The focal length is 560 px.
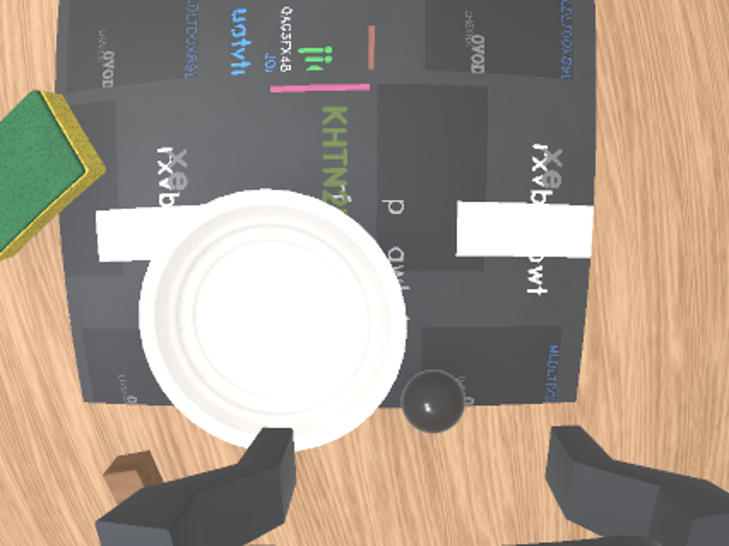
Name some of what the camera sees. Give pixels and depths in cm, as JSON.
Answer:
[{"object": "plate", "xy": [272, 319], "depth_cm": 34.1}, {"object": "sponge", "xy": [21, 177], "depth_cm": 29.3}, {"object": "ball", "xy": [433, 401], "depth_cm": 31.5}, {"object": "block", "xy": [130, 474], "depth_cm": 33.9}]

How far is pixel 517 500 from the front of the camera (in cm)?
37.4

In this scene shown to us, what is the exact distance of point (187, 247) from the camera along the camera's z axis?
32.0 centimetres

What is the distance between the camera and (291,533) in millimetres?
379

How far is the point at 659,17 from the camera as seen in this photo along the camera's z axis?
12.12 inches

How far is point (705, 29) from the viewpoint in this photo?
308mm

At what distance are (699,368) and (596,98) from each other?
0.689ft

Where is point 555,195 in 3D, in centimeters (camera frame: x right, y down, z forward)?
(11.8, -4.9, 33.0)

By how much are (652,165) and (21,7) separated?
442 mm

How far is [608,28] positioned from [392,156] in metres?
0.165

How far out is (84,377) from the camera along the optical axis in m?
0.354

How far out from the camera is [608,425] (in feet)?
1.188

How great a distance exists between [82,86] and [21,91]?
0.172 feet

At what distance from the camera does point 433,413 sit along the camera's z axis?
315mm

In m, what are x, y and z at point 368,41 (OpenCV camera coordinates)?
(0.002, -0.138, 0.313)
